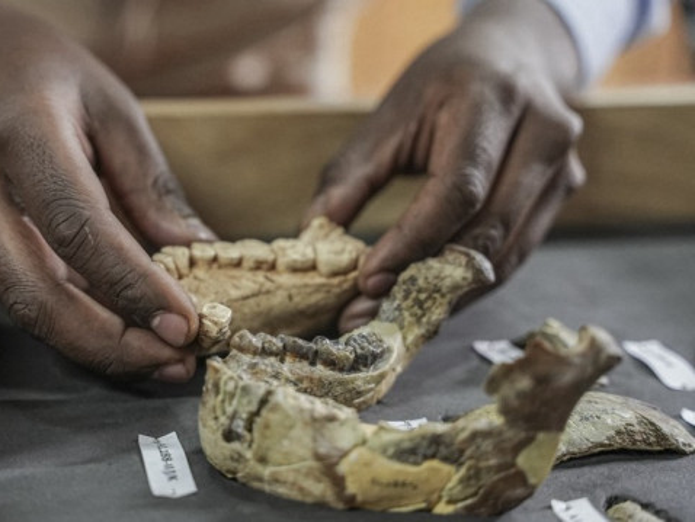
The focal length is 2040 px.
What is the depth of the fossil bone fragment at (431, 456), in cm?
61.9
